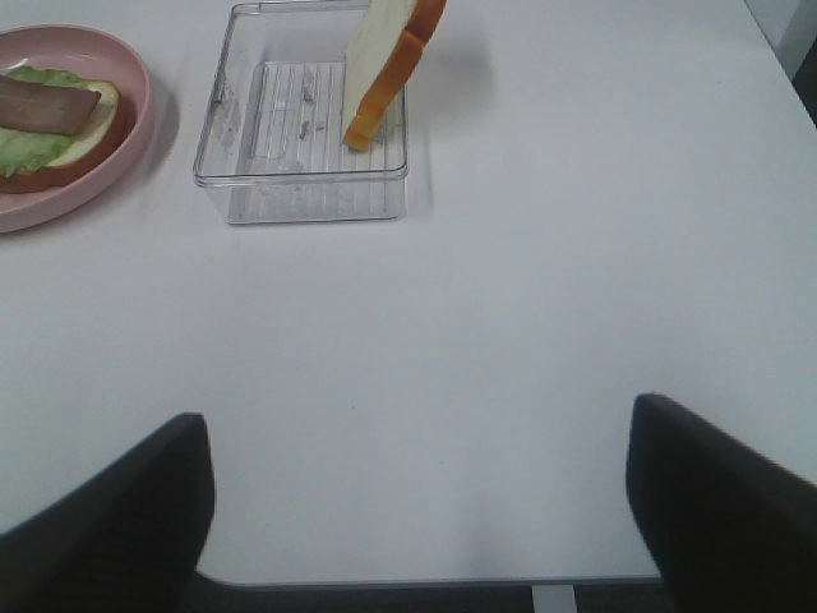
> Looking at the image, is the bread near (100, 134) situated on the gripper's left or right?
left
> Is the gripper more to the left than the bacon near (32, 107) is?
no
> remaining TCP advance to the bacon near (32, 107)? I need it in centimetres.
36.9 centimetres
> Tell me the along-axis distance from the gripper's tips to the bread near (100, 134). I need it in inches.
14.2 inches
